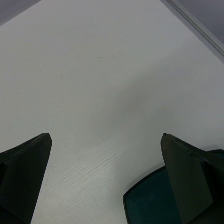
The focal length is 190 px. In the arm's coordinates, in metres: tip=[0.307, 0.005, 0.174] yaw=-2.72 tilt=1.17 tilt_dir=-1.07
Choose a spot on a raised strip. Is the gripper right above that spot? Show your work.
Raised strip: at (217, 46)
Going straight down, the gripper lands at: (125, 155)
Error right in the picture ≈ 0.184 m
Error up in the picture ≈ 0.203 m
Picture right, in the arm's axes = (cos(yaw), sin(yaw)) = (cos(-2.72), sin(-2.72)) = (-0.912, -0.409)
Picture up, in the arm's axes = (-sin(yaw), cos(yaw)) = (0.409, -0.912)
Move = error right × picture right + error up × picture up = 0.184 × (-0.912, -0.409) + 0.203 × (0.409, -0.912) = (-0.085, -0.260) m
Target = tip + move = (0.307, 0.005) + (-0.085, -0.260) = (0.222, -0.255) m
Length of the move = √((-0.085)² + (-0.260)²) = 0.274 m
Lined up (within 0.02 m)? 0.274 ≥ 0.02, so no
